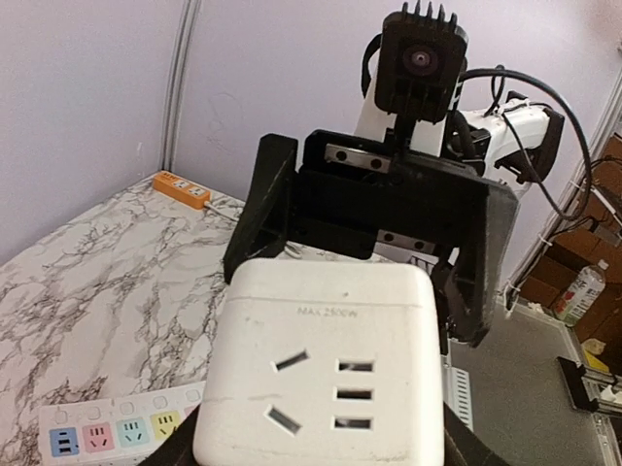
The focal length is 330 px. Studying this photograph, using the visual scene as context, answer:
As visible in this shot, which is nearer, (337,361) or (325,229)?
(337,361)

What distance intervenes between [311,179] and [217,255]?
0.476 meters

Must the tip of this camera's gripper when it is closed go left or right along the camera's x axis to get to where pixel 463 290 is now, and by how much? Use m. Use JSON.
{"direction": "right", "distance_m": 0.064}

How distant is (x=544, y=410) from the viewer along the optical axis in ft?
1.600

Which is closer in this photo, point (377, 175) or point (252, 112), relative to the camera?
point (377, 175)

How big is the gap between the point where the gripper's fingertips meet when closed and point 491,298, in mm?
76

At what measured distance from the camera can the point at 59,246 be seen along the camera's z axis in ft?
1.612

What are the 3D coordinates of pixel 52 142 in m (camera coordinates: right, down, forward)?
(-0.498, -0.183, 0.462)

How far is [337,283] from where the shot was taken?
80mm

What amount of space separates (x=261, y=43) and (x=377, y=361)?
2.558 ft

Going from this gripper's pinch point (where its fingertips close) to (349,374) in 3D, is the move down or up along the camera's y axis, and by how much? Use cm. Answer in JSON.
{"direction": "up", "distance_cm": 2.5}

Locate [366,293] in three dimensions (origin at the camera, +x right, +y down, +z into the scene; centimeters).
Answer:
(1.2, 1.3, 7.8)

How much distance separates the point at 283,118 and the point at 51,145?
0.515 metres

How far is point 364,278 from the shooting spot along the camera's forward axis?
8.1 cm

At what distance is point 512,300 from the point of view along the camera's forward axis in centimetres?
76.5

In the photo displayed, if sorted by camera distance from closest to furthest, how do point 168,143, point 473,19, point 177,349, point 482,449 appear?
point 482,449 < point 177,349 < point 473,19 < point 168,143

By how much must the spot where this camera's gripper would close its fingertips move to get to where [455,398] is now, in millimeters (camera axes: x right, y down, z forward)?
(232, 216, 385)

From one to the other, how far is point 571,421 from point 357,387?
2.444ft

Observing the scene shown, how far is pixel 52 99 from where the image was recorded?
16.62 inches

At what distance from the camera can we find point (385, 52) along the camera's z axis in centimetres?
12.8

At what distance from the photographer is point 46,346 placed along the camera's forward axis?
1.108 feet

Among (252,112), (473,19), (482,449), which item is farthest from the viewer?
(252,112)

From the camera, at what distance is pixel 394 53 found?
0.417ft

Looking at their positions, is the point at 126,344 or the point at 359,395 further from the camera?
the point at 126,344

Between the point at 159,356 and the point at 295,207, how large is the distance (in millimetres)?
346

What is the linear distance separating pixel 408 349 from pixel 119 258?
0.597 m

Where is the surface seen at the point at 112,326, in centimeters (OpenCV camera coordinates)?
(-30.4, 12.9, 41.1)
